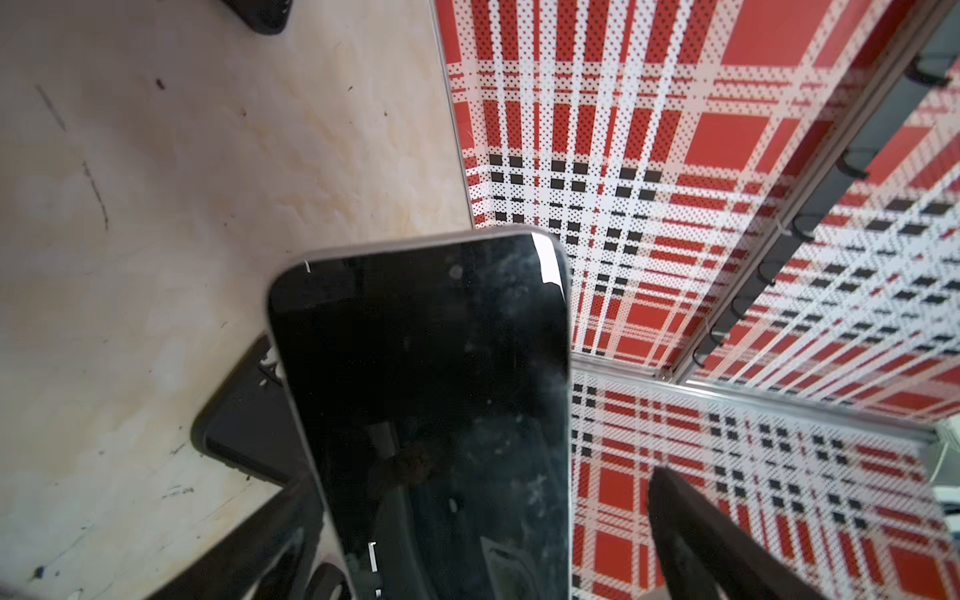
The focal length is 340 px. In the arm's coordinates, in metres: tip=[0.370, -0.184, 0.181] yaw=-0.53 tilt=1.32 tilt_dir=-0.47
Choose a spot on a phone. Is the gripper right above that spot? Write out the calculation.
Phone: at (445, 384)
Spot straight below the gripper: (483, 491)
Offset right in the picture ≈ -0.001 m
Offset up in the picture ≈ 0.034 m
Picture right, in the arm's axes = (cos(yaw), sin(yaw)) = (cos(-0.53), sin(-0.53)) = (0.863, -0.506)
Picture up, in the arm's axes = (-sin(yaw), cos(yaw)) = (0.506, 0.863)
Move = offset right × picture right + offset up × picture up = -0.001 × (0.863, -0.506) + 0.034 × (0.506, 0.863) = (0.016, 0.030) m
New position = tip + move = (0.370, -0.184) + (0.016, 0.030) = (0.386, -0.154) m
Distance to move = √(0.016² + 0.030²) = 0.034 m
Lined up (within 0.02 m)? 0.034 ≥ 0.02, so no
